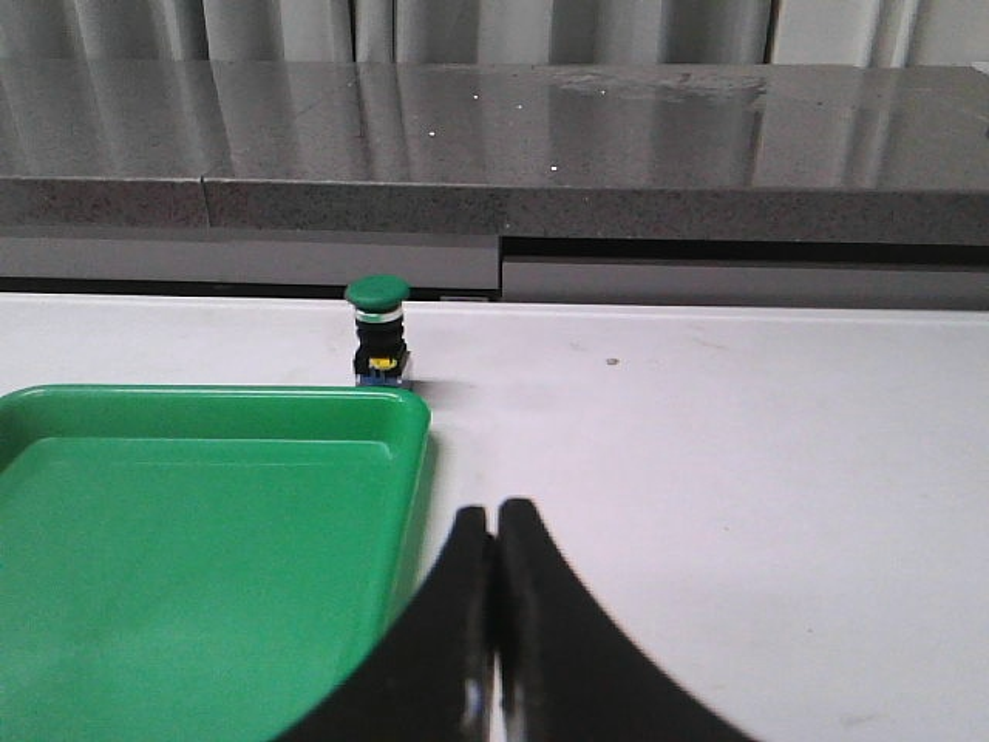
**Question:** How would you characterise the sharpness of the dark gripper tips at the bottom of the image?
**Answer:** Blurred and out of focus

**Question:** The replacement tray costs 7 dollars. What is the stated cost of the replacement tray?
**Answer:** The stated cost of the replacement tray is 7 dollars.

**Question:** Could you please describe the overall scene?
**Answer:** A shallow green tray lies on the left side of a white surface, with a small dark object with a rounded green top standing just behind it. The right side of the surface is largely empty, and dark gripper tips extend into view from the bottom. A glossy, speckled stone ledge runs across the background, with pale vertical folds or panels behind it.

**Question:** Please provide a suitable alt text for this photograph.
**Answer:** A green tray and a small object with a green top rest on a white surface in front of a dark, polished stone ledge.

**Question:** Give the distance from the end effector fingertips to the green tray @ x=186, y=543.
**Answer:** 302 millimeters

